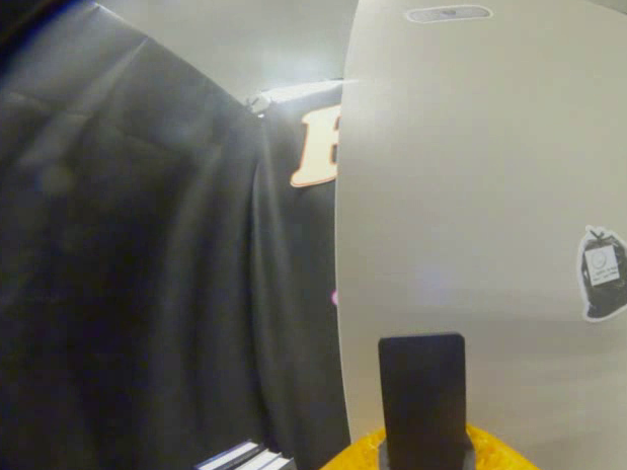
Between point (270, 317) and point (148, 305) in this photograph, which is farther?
point (270, 317)

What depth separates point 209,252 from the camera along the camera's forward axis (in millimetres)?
830

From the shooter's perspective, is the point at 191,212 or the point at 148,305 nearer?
the point at 148,305

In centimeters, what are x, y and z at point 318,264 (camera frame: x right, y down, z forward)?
(1.2, 8.6, 84.8)

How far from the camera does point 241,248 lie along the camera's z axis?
0.922 meters

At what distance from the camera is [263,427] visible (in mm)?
791

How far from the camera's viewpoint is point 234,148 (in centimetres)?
95.4

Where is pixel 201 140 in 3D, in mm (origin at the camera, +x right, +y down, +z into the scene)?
(-328, -301, 849)

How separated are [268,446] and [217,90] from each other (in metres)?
1.181

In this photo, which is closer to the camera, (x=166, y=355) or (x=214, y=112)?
(x=166, y=355)

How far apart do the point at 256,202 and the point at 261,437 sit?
75.7 cm

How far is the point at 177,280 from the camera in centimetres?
73.9

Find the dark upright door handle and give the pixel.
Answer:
(423, 422)

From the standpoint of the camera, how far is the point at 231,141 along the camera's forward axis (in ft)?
3.108

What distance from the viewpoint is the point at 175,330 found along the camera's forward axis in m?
0.697

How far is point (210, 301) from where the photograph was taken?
79.9 centimetres

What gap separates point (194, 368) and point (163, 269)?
0.265 m

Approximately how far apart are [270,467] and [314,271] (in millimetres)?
537
